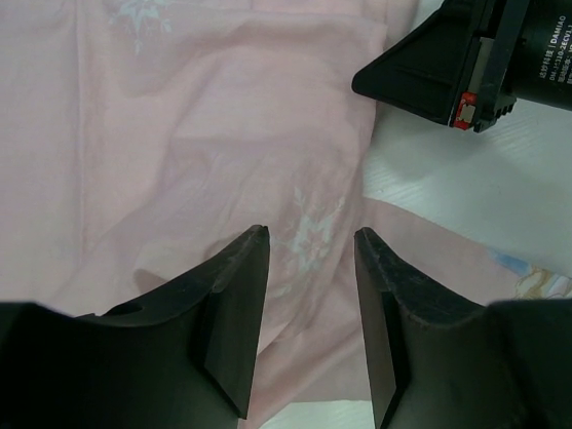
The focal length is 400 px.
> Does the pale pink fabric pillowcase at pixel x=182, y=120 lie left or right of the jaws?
left
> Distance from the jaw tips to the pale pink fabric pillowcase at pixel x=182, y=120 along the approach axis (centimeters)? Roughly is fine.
14 cm
